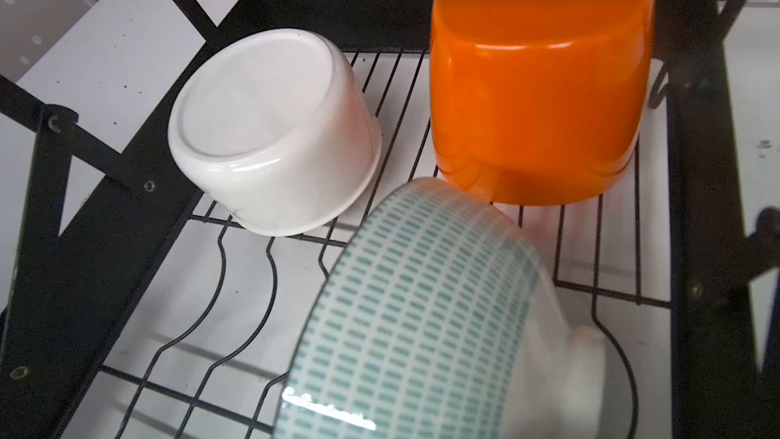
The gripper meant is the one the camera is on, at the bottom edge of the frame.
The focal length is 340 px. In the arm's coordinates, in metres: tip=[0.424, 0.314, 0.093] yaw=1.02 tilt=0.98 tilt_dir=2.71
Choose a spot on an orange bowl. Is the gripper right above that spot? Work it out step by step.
Orange bowl: pixel (541, 13)
Going straight down, the gripper lands at: (432, 432)
Error right in the picture: about 0.045 m
Error up in the picture: about 0.126 m
Picture right, in the arm's axes = (cos(yaw), sin(yaw)) = (cos(1.02), sin(1.02)) = (0.523, 0.852)
Picture up, in the arm's axes = (-sin(yaw), cos(yaw)) = (-0.852, 0.523)
Move = error right * picture right + error up * picture up = 0.045 * (0.523, 0.852) + 0.126 * (-0.852, 0.523) = (-0.084, 0.104) m
Goal = tip + move = (0.424, 0.314) + (-0.084, 0.104) = (0.340, 0.418) m
Length of the move = sqrt((-0.084)^2 + 0.104^2) = 0.134 m
Lined up (within 0.02 m)? 0.134 >= 0.02, so no
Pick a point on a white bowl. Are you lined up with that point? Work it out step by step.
White bowl: pixel (273, 129)
Going straight down, the gripper lands at: (432, 432)
Error right in the picture: about -0.078 m
Error up in the picture: about 0.120 m
Picture right, in the arm's axes = (cos(yaw), sin(yaw)) = (cos(1.02), sin(1.02)) = (0.523, 0.852)
Picture up, in the arm's axes = (-sin(yaw), cos(yaw)) = (-0.852, 0.523)
Move = error right * picture right + error up * picture up = -0.078 * (0.523, 0.852) + 0.120 * (-0.852, 0.523) = (-0.143, -0.004) m
Goal = tip + move = (0.424, 0.314) + (-0.143, -0.004) = (0.281, 0.310) m
Length of the move = sqrt((-0.143)^2 + (-0.004)^2) = 0.143 m
Lined up (within 0.02 m)? 0.143 >= 0.02, so no
